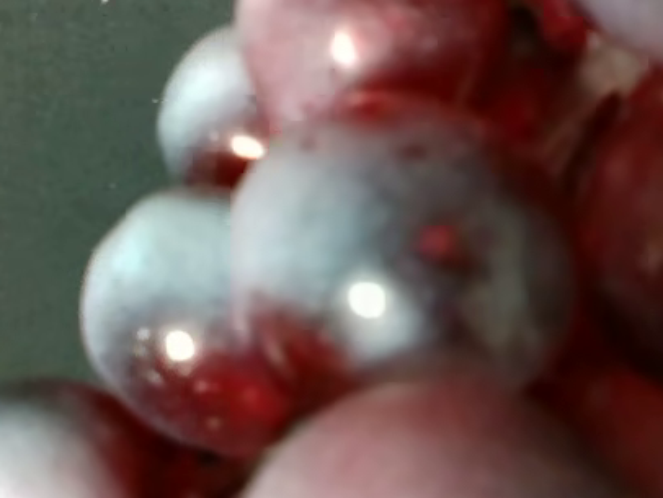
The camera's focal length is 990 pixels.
### Determine the distance from the surface at (57, 53) to the surface at (84, 242). No need to be exact.
0.04 m

### Does the gap between the lens and the surface at (139, 178) exceed 0.4 m? (yes/no)
No

### Compute the depth of the surface at (72, 111) in camera coordinates. No need to be exact.
0.19 m

### Estimate depth: the surface at (23, 115). No need to be exact.
0.19 m

### Judge whether the surface at (84, 242) lies more than 0.3 m away from the camera. (yes/no)
No

### Does the surface at (57, 53) sit beyond the 0.1 m mark from the camera? (yes/no)
Yes

### Need depth of the surface at (103, 206) from the camera. No need to be exact.
0.20 m

